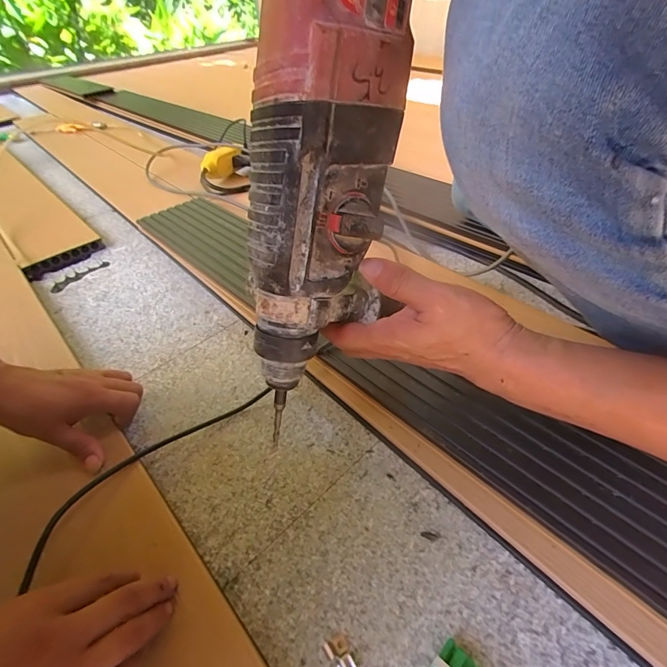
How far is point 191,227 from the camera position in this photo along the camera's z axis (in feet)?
2.510

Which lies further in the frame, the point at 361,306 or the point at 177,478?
the point at 177,478

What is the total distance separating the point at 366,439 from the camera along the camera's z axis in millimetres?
431

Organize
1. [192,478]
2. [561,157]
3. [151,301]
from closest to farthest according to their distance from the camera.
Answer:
[561,157] → [192,478] → [151,301]

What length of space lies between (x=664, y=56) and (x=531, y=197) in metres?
0.058

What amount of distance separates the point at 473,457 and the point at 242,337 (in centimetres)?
36.0

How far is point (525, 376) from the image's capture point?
0.246 meters

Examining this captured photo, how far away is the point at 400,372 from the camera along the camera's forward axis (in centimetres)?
42.7

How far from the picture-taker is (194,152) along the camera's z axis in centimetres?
115.3

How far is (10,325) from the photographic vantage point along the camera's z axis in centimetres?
62.1

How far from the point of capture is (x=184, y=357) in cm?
55.1

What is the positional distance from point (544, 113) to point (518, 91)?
0.046 feet

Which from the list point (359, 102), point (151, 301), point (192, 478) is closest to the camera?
point (359, 102)

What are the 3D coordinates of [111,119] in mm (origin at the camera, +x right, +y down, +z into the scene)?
(-1061, -1021, 1827)

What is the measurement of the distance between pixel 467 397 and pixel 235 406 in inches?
10.86

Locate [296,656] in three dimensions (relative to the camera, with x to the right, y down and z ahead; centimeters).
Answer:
(-2.8, 24.8, 29.4)

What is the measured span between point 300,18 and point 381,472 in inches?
14.86

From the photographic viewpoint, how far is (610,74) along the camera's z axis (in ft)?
0.415

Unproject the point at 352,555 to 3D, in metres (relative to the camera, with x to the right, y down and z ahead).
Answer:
(0.017, 0.201, 0.347)

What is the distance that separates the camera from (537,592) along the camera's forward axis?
316mm

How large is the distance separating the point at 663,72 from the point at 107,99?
8.045ft

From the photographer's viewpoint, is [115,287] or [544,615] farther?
[115,287]

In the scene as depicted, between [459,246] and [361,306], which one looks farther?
[459,246]
